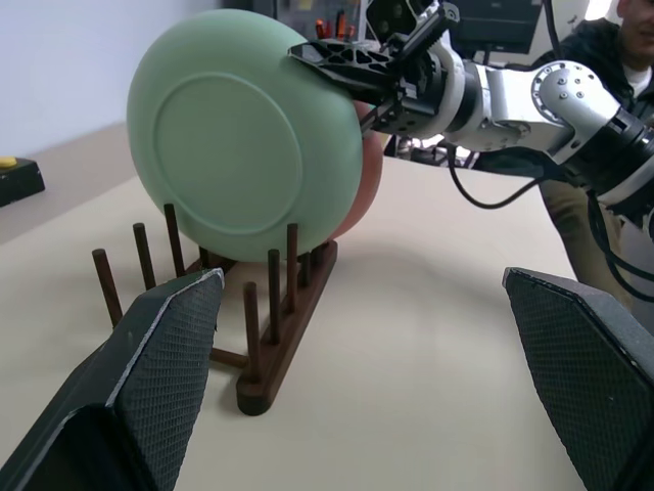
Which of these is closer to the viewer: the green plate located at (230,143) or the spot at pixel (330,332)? I'd say the green plate located at (230,143).
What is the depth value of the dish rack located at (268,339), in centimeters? Estimated at 29.8 cm.
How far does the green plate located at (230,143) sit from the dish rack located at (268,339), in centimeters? It's about 14.4 cm.
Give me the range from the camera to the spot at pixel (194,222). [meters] 0.329 m or so.
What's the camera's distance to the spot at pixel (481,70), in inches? It's about 12.2 in away.
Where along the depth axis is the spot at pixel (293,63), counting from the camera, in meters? That's 0.262 m.
